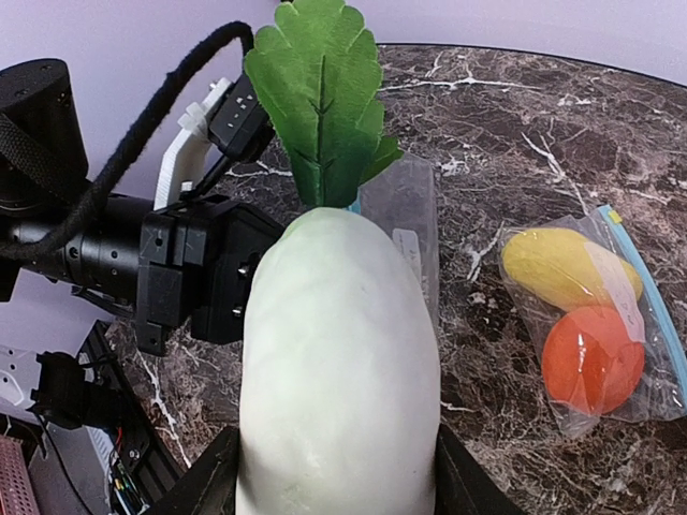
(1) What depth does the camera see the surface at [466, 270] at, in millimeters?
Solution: 324 millimeters
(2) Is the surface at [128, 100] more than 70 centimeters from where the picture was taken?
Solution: no
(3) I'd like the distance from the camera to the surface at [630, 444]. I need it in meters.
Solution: 0.188 meters
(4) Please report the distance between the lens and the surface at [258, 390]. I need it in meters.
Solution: 0.081 meters
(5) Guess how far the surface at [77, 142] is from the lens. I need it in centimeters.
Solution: 14.1 centimeters
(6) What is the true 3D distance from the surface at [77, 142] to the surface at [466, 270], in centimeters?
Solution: 31.3 centimeters
